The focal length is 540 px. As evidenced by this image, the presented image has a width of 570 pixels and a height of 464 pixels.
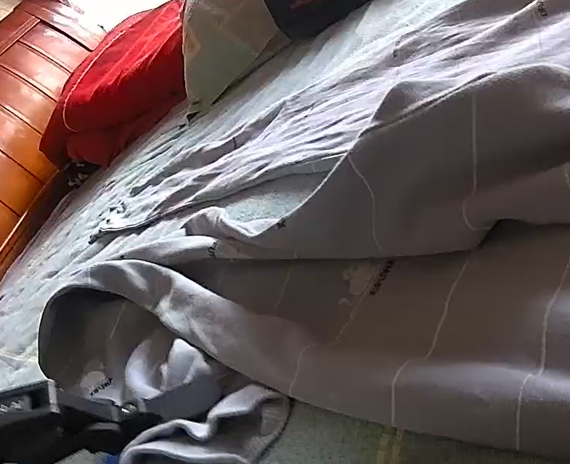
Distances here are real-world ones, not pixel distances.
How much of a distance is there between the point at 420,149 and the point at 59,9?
1866mm

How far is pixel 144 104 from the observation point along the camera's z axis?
3.457 ft

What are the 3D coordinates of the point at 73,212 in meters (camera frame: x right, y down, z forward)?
(-0.440, -0.053, 1.078)

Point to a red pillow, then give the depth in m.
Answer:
(121, 79), 1.043 m

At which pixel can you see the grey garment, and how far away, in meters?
(550, 253), 0.152 meters

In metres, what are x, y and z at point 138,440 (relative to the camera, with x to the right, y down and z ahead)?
(-0.058, 0.082, 0.196)

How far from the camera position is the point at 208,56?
762mm

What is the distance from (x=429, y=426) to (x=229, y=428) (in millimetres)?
88

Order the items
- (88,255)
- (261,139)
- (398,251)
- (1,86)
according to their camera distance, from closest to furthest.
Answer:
(398,251) < (261,139) < (88,255) < (1,86)

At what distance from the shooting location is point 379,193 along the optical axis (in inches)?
7.23

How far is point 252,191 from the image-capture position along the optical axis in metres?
0.37

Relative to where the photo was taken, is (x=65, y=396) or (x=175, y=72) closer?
(x=65, y=396)

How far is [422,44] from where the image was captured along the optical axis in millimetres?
333

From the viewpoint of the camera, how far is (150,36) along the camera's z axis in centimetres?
116.5

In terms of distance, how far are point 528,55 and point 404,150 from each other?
0.390ft

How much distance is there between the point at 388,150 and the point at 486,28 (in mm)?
177

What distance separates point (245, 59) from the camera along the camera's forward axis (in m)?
0.73

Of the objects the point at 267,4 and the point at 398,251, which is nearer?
the point at 398,251

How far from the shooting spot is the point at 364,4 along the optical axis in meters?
0.58
